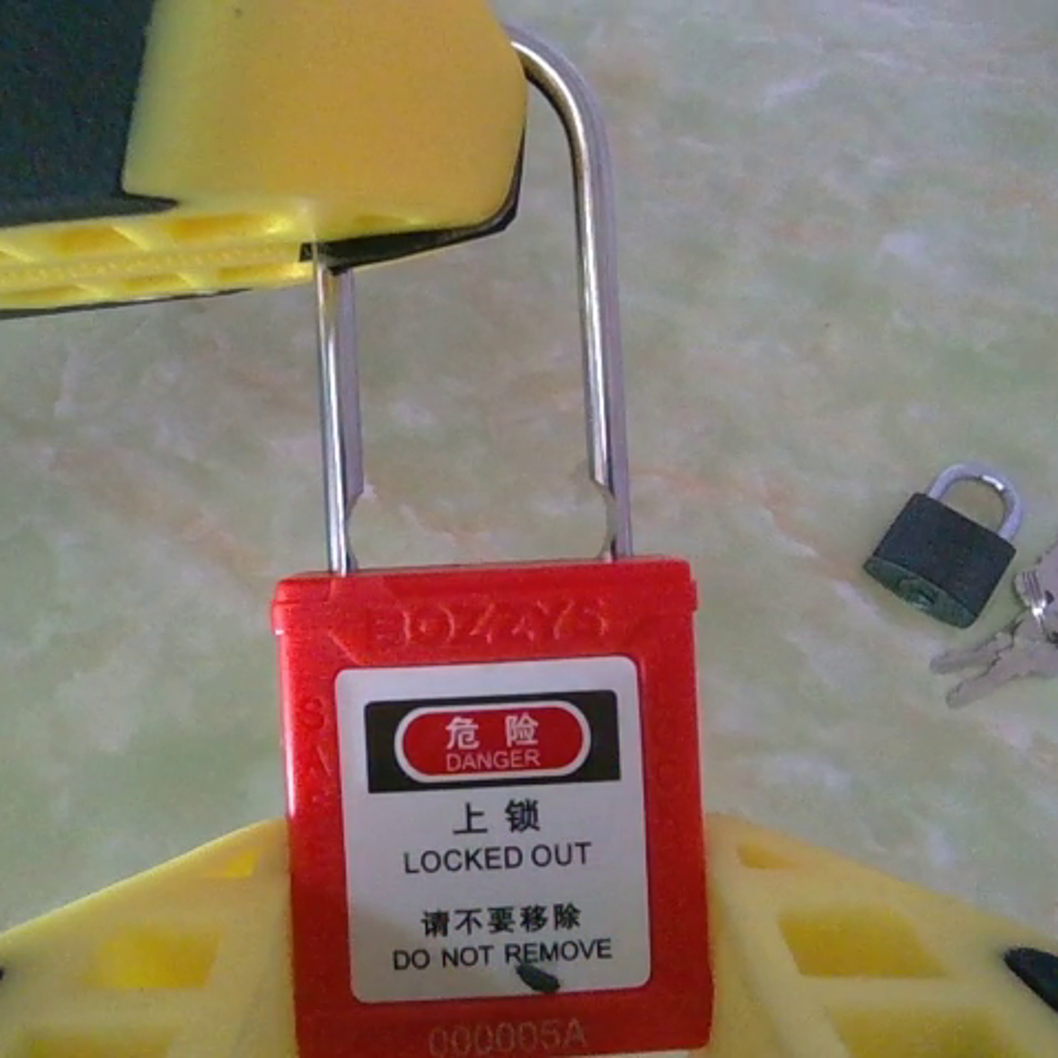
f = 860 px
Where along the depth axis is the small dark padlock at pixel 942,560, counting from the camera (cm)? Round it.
24 centimetres.
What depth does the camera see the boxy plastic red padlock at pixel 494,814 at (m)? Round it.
0.07 metres.
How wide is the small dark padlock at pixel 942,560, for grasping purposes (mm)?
31 millimetres.
